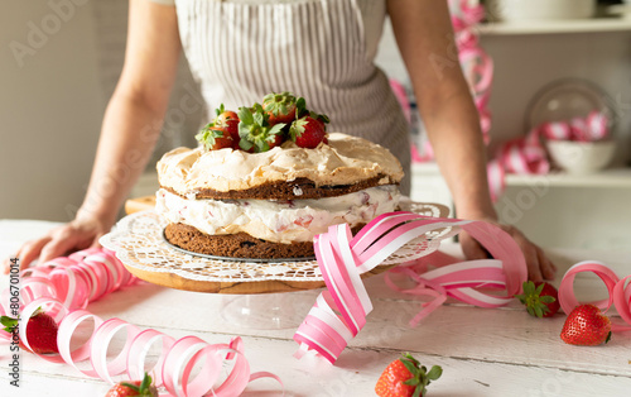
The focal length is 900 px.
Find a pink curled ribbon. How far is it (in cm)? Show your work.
Pixel: (375, 250)
Edge pixels: (294, 334), (516, 245)
Size in pixels = sqrt((516 - 294)^2 + (334 - 245)^2) = 239 px
Physical size ≈ 21.5 cm
Distance = focal length * physical size / size in pixels = 900 * 21.5 / 239 = 81.0 cm
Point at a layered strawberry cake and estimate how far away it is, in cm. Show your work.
Pixel: (273, 183)
Edge pixels: (157, 199), (401, 168)
Size in pixels = sqrt((401 - 157)^2 + (199 - 168)^2) = 246 px
Physical size ≈ 24.1 cm
Distance = focal length * physical size / size in pixels = 900 * 24.1 / 246 = 88.2 cm
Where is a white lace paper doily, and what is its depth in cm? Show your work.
Pixel: (163, 258)
Edge pixels: (107, 248), (453, 233)
Size in pixels = sqrt((453 - 107)^2 + (248 - 233)^2) = 346 px
Physical size ≈ 33.5 cm
Distance = focal length * physical size / size in pixels = 900 * 33.5 / 346 = 87.1 cm
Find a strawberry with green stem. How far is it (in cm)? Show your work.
Pixel: (258, 130)
Edge pixels: (239, 109), (273, 147)
Size in pixels = sqrt((273 - 239)^2 + (147 - 109)^2) = 51 px
Physical size ≈ 5.0 cm
Distance = focal length * physical size / size in pixels = 900 * 5.0 / 51 = 88.2 cm
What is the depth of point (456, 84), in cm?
111.8
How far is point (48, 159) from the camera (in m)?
1.882
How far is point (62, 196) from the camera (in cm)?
194.6
